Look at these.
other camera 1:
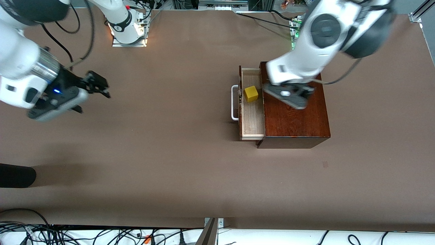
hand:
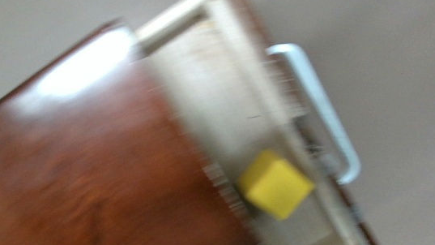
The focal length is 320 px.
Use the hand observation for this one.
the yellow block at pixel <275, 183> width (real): 6.5 centimeters
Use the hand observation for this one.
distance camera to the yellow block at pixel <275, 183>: 31.2 centimeters
